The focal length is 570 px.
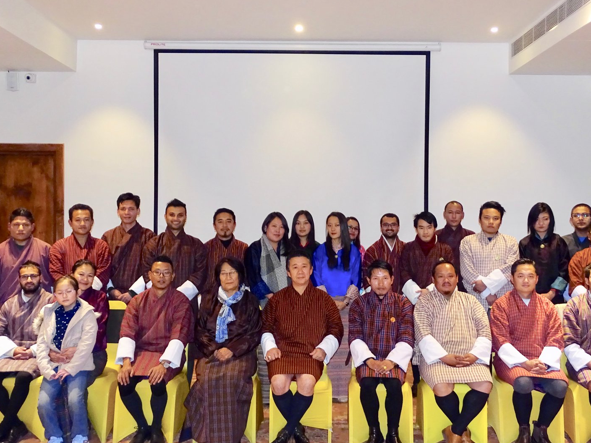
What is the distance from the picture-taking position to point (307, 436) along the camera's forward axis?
3464mm

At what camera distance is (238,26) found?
498 centimetres

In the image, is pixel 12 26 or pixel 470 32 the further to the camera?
pixel 470 32

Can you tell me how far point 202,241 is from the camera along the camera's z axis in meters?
5.56

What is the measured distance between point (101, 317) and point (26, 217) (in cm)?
96

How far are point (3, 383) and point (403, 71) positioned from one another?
4194mm

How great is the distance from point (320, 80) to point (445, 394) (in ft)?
10.8

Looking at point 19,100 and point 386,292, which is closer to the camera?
point 386,292

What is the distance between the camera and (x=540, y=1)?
170 inches

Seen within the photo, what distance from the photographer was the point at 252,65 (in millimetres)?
5457

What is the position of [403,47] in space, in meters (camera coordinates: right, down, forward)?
(1.04, -1.67, 5.42)

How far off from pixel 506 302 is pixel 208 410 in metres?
1.87

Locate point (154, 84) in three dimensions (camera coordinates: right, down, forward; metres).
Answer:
(-1.35, -1.32, 5.49)

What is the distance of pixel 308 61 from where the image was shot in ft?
17.9

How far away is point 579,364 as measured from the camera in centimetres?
324

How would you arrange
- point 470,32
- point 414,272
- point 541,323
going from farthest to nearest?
point 470,32 → point 414,272 → point 541,323

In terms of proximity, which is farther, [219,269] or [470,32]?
[470,32]

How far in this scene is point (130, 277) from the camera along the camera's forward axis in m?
4.26

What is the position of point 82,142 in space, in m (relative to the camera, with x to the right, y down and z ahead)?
(-2.05, -0.77, 5.52)

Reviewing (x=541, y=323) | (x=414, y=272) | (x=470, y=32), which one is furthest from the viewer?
(x=470, y=32)

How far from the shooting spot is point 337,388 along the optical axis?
4.02m

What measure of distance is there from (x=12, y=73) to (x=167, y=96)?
1.48m

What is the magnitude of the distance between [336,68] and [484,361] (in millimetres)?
3228
